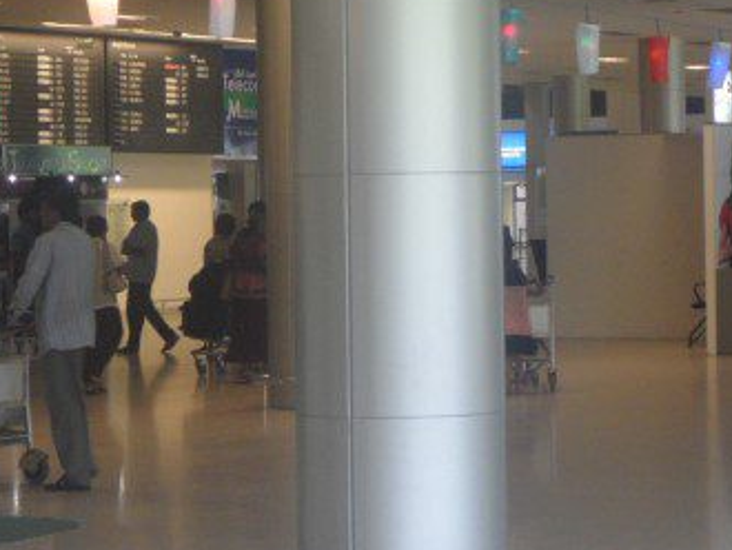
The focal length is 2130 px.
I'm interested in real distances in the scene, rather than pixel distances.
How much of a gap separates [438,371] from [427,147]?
73 centimetres

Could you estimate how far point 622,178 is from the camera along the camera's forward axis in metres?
23.3

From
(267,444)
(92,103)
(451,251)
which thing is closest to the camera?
(451,251)

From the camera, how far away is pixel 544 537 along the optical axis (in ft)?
31.1

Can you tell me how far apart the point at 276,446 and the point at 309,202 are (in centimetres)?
642

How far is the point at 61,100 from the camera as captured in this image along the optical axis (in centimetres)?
2443

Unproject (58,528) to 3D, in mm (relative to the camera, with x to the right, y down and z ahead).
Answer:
(-1423, 1176, 10025)

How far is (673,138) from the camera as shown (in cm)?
2319

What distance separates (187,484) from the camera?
11.5 meters

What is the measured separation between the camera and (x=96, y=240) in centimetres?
1660

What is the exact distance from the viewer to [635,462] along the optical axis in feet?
39.8

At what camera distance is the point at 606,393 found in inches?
652

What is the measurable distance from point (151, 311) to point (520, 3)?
632cm

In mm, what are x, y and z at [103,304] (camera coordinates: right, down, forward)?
(-2146, 242, 17555)

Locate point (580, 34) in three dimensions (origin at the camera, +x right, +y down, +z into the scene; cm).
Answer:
(207, -233, 2046)

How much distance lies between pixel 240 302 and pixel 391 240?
1195 cm

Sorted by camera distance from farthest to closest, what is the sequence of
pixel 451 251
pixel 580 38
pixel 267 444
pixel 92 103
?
pixel 92 103
pixel 580 38
pixel 267 444
pixel 451 251

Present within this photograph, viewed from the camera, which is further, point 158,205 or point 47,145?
point 158,205

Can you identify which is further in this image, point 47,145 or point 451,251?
point 47,145

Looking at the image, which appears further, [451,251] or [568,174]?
[568,174]

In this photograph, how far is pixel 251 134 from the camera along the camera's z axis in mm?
28437

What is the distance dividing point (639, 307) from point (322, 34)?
54.1 feet

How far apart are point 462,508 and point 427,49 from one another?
4.90 feet
